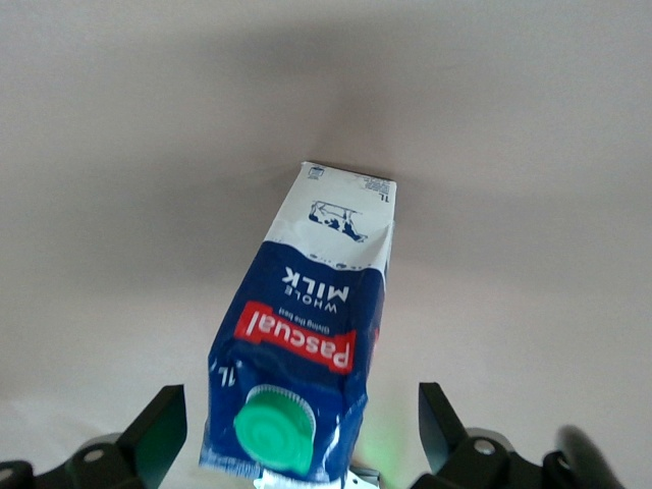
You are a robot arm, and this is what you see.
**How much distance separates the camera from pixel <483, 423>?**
17.9in.

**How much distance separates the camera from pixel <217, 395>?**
6.6in.

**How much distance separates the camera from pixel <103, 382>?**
20.8in.

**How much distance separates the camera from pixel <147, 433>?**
4.6in.

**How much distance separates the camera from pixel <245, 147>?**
12.3in.

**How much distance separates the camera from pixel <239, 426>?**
6.4in.

